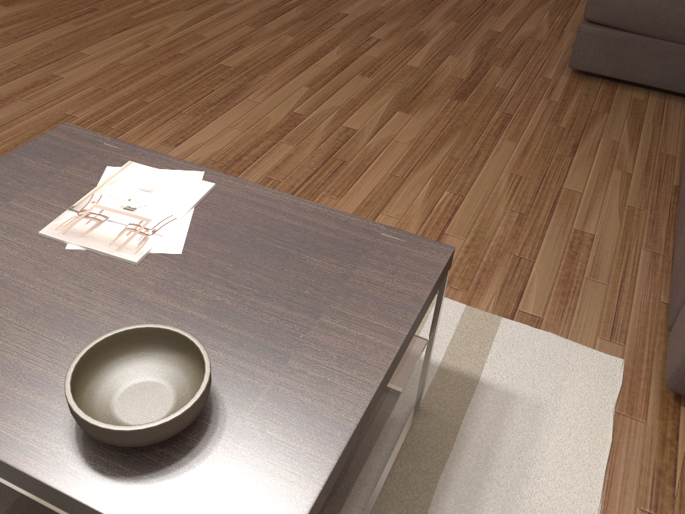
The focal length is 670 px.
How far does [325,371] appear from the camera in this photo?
119cm

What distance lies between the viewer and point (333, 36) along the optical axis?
4.00 metres

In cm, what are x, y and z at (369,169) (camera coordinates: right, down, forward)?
(11, -37, 283)

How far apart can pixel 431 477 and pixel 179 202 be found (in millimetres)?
905

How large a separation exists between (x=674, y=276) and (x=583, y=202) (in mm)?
587

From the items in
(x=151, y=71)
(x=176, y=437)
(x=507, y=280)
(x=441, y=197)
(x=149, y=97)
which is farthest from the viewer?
(x=151, y=71)

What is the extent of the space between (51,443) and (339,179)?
1.87 meters

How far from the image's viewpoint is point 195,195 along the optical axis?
1.57 m

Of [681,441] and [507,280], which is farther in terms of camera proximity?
[507,280]

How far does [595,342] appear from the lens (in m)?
2.10

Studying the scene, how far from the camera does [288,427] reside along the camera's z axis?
42.9 inches

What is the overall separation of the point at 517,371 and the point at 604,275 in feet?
2.09

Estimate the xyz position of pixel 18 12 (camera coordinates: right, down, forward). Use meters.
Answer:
(-1.91, -1.44, 3.95)

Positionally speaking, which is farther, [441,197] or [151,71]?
[151,71]

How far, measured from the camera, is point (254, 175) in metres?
2.72

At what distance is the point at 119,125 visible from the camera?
2.97 meters

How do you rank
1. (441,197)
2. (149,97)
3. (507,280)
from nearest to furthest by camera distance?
1. (507,280)
2. (441,197)
3. (149,97)

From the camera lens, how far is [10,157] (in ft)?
5.45

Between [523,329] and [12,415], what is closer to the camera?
[12,415]

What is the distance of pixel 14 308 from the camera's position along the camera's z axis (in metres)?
1.25

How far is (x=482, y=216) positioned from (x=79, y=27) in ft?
8.68

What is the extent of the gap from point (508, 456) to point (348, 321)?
2.38ft

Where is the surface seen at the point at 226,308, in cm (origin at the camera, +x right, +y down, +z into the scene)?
(-22, 10, 129)
